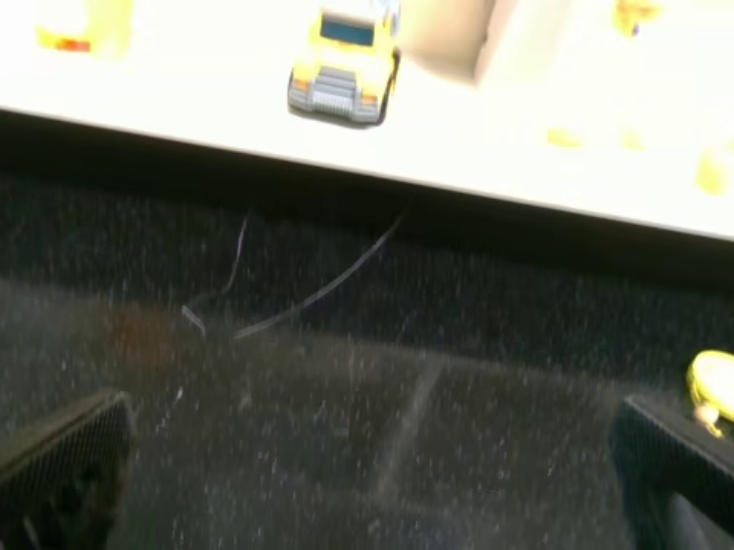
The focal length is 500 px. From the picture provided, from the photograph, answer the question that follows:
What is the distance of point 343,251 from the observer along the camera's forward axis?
37.0 cm

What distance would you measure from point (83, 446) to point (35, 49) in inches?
13.70

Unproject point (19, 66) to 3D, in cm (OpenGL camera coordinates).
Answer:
(-21.9, 13.1, -29.8)

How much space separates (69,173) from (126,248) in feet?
0.35

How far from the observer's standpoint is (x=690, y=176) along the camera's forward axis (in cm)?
35.1

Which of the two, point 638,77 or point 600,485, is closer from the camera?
point 600,485

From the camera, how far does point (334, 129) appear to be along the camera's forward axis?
0.31 m

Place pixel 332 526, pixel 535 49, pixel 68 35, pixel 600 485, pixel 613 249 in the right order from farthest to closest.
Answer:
pixel 613 249
pixel 68 35
pixel 535 49
pixel 600 485
pixel 332 526

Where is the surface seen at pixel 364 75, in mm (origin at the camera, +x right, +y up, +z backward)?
(-2, 113, -281)

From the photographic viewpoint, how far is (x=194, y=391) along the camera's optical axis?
0.26 m

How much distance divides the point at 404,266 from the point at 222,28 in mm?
251

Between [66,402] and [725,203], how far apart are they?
407 millimetres

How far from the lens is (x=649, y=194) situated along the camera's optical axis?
327 mm

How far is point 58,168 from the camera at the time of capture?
1.251 ft

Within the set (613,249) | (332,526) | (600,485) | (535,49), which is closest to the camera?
(332,526)

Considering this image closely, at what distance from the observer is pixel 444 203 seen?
1.455 ft

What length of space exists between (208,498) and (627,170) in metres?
0.33

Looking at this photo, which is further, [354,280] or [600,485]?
[354,280]

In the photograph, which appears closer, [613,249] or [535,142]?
[535,142]

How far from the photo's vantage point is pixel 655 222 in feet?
1.00

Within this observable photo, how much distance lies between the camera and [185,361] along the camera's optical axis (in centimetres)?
27.2

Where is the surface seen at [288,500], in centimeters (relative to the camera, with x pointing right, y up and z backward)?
(-3.6, -10.4, -22.5)

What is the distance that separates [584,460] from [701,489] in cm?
22.1
